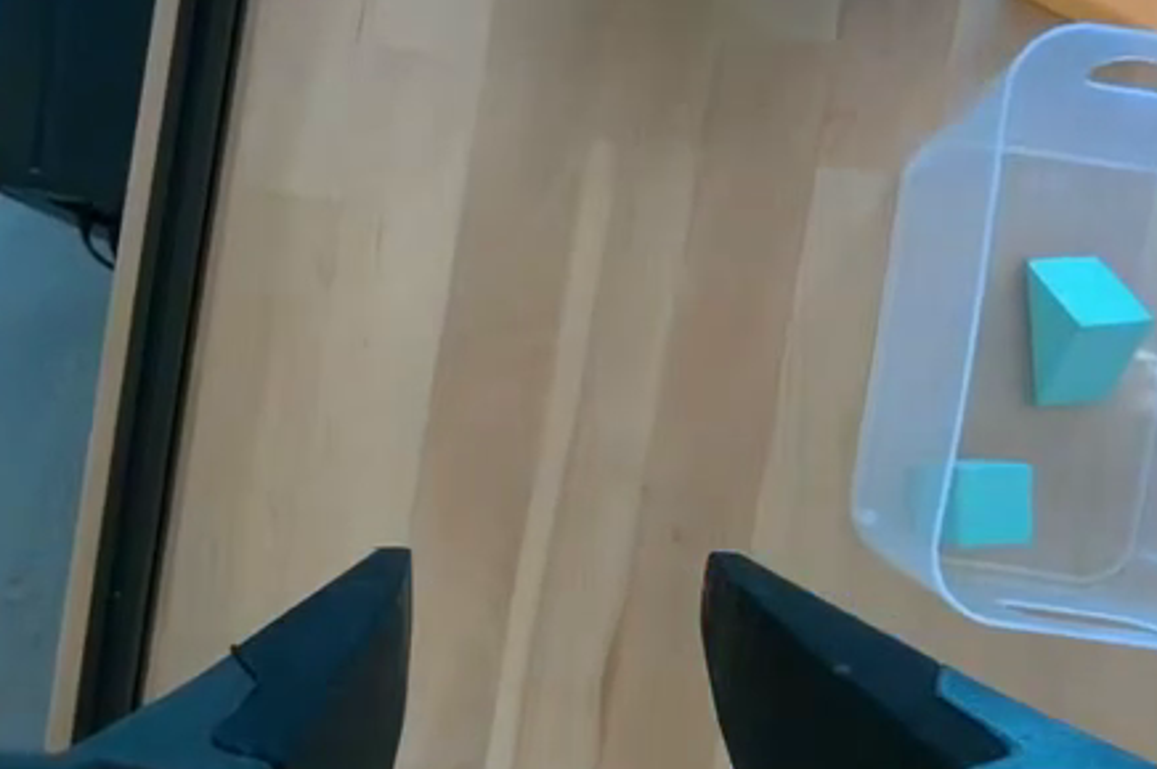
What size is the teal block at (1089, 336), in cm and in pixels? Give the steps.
Actual span: about 5.8 cm
Edge pixels: (1089, 258), (1089, 401)
Span in pixels = 401 - 258 = 143 px
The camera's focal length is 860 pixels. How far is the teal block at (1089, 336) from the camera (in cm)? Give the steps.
Distance = focal length * actual span / span in pixels = 860 * 5.8 / 143 = 34.9 cm
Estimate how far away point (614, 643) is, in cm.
35.7
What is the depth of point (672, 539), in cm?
35.6
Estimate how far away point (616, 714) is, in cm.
35.7
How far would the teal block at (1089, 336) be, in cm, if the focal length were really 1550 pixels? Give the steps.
Distance = focal length * actual span / span in pixels = 1550 * 5.8 / 143 = 62.9 cm
